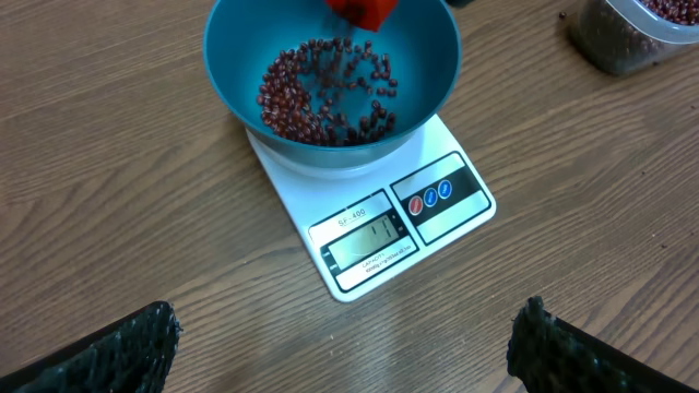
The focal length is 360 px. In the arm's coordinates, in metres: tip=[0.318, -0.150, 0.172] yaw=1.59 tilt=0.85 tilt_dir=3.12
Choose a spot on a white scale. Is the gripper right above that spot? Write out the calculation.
White scale: pixel (379, 212)
Going straight down, the gripper lands at: (335, 337)
Offset right in the image ≈ 0.032 m
Offset up in the image ≈ 0.090 m
Image right, in the arm's axes = (cos(yaw), sin(yaw)) = (cos(1.59), sin(1.59)) = (-0.019, 1.000)
Image up, in the arm's axes = (-sin(yaw), cos(yaw)) = (-1.000, -0.019)
Move = offset right × image right + offset up × image up = 0.032 × (-0.019, 1.000) + 0.090 × (-1.000, -0.019) = (-0.091, 0.030) m
Goal = tip + move = (0.318, -0.150) + (-0.091, 0.030) = (0.227, -0.120) m
Length of the move = √((-0.091)² + 0.030²) = 0.096 m
Lined up (within 0.02 m)? 0.096 ≥ 0.02, so no
